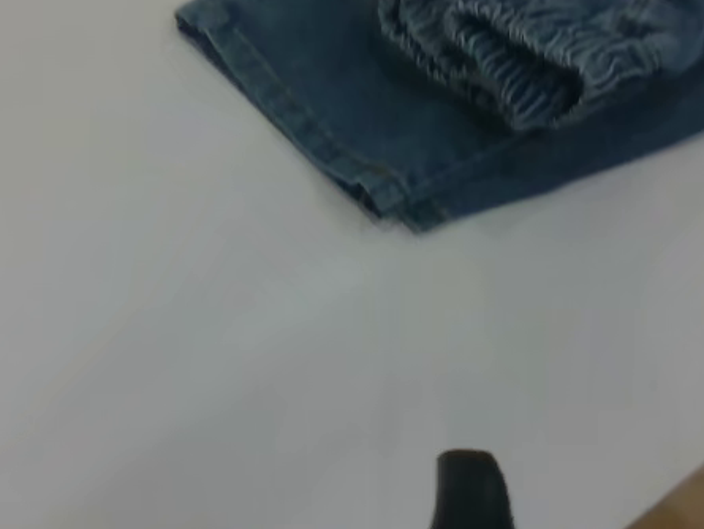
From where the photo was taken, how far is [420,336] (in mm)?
453

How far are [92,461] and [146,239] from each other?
0.378 feet

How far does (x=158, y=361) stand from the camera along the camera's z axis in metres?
0.456

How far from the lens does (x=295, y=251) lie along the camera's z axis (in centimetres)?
47.8

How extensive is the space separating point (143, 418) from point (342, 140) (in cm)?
17.1

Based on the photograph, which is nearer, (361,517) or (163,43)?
(361,517)

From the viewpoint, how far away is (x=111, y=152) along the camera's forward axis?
51.7cm

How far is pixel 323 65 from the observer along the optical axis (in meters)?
0.524

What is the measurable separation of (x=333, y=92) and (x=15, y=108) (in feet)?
0.574

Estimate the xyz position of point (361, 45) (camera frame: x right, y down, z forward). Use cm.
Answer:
(0.5, -11.7, 52.5)

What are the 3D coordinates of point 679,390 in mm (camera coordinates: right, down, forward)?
(148, 57, 436)

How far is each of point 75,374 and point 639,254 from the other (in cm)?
27.5

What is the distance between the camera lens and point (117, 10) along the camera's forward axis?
0.561 metres

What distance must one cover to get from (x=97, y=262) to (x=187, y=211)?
5.1cm

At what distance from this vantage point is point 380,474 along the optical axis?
0.424m

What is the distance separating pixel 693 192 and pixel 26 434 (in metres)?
0.340

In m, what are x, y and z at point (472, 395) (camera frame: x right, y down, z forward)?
(0.055, 0.060, 0.438)

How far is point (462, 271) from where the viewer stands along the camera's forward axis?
18.41 inches

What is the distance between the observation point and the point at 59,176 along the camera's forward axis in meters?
0.514
